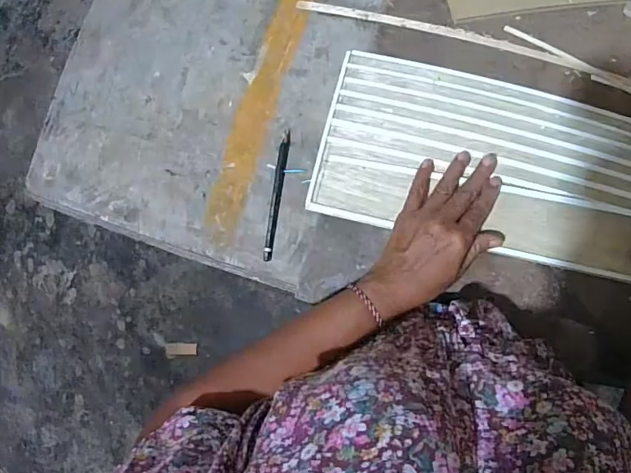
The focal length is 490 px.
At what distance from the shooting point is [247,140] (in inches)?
21.37

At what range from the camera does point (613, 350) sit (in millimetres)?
405

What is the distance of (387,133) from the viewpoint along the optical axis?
45.5cm

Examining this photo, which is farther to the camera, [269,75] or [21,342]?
[21,342]

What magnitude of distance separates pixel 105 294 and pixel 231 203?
1182 mm

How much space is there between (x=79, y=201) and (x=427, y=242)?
1.486ft

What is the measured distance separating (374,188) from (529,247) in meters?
0.160

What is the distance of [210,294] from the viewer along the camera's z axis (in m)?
1.444

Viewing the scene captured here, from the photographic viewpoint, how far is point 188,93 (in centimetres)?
56.7

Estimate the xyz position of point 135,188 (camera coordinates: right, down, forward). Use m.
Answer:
(-0.223, -0.057, 0.567)

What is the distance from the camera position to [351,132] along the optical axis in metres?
0.461

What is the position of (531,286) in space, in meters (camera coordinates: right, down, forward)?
(0.205, 0.050, 0.426)

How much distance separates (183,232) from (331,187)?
0.198 m

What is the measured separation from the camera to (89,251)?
5.058ft

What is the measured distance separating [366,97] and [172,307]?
3.853ft

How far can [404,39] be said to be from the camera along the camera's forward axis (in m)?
0.463

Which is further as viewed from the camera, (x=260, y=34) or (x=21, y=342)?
(x=21, y=342)

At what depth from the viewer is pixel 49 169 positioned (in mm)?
600

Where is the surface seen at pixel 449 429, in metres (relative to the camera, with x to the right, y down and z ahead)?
(0.074, 0.110, 0.251)

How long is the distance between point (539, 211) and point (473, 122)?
0.357 feet
